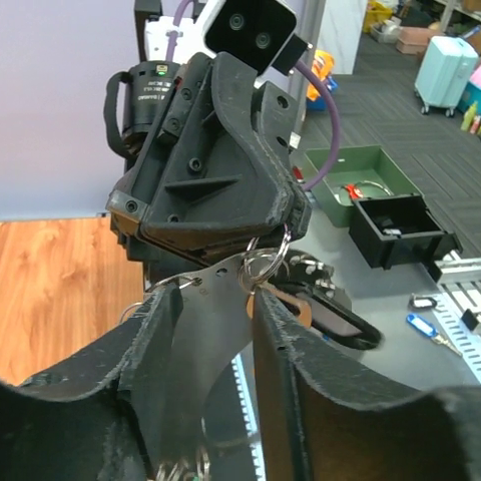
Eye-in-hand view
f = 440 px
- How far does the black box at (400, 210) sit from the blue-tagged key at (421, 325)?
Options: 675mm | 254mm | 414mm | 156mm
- 254mm
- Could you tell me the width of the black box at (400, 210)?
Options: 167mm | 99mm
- 167mm
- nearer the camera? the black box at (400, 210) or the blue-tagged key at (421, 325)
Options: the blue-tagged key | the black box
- the blue-tagged key
